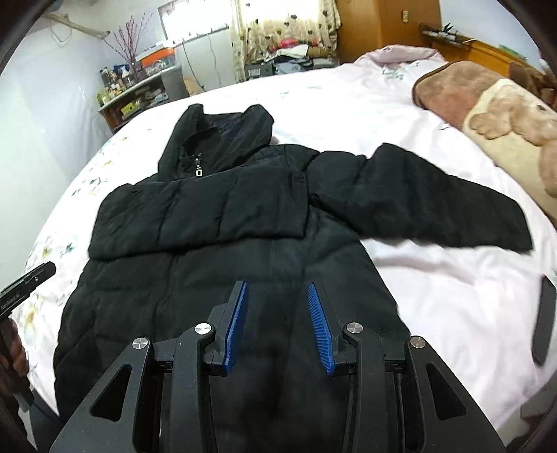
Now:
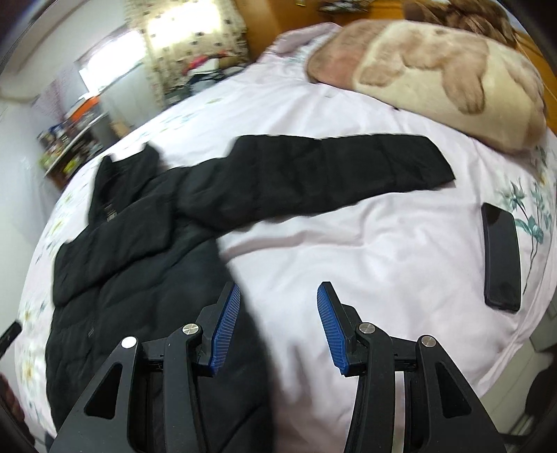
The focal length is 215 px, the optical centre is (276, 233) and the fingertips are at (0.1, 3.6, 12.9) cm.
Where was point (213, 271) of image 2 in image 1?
[376, 282]
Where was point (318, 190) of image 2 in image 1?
[457, 227]
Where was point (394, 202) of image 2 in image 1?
[499, 257]
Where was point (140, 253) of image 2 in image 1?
[260, 232]
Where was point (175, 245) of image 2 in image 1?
[310, 236]
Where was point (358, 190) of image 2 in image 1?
[480, 237]
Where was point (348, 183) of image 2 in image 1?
[475, 228]
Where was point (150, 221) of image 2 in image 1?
[281, 198]
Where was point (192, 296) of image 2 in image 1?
[362, 305]
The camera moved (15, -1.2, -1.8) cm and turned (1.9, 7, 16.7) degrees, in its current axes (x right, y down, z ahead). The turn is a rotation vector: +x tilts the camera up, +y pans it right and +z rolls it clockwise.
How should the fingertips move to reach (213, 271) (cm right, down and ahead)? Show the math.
In image 1: (376, 282)
Lens distortion: too large to triangulate
Depth: about 21.9 cm
Right of the camera: about -6.7 cm
Down from the camera: about 4.0 cm
From the fingertips = (right, down, depth) - fingertips = (-6.7, 4.0, 21.9) - (0.1, 3.6, 12.9) = (-6.8, 0.4, 9.0) cm
Is that point where the fingertips would close? no
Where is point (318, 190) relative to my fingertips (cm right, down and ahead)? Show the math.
In image 1: (457, 227)
Lens distortion: too large to triangulate
Depth: about 26.1 cm
Right of the camera = (x - centre x) * depth / focal length = (318 - 276) * 26.1 / 215 = 5.1 cm
Down from the camera = (y - centre y) * depth / focal length = (190 - 233) * 26.1 / 215 = -5.2 cm
From the fingertips = (right, down, depth) - fingertips = (5.1, -5.2, 26.1) - (0.1, 3.6, 12.9) = (5.0, -8.8, 13.2) cm
Is that point where the fingertips would close? no
